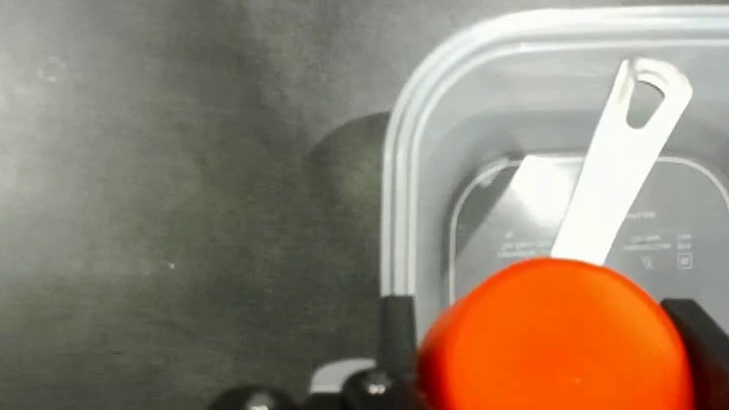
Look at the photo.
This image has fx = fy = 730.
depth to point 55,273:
25.9 centimetres
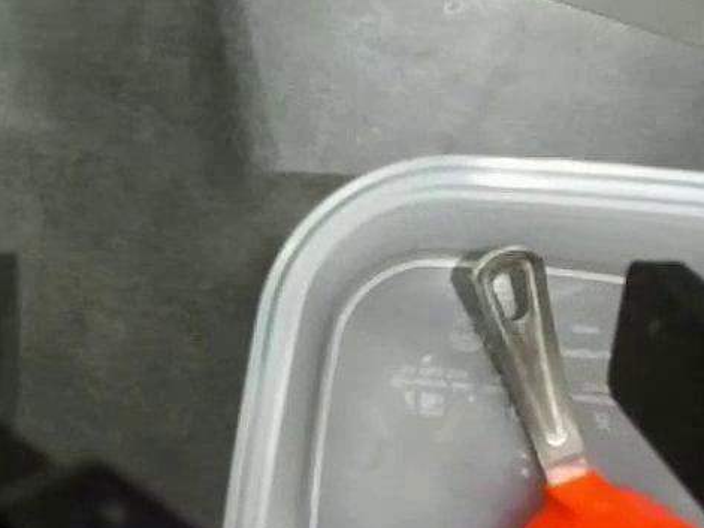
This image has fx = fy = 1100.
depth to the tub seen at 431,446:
32.0 centimetres
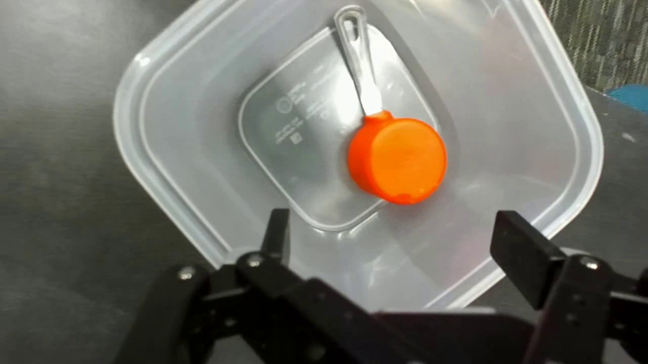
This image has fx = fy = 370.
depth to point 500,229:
15.3 centimetres
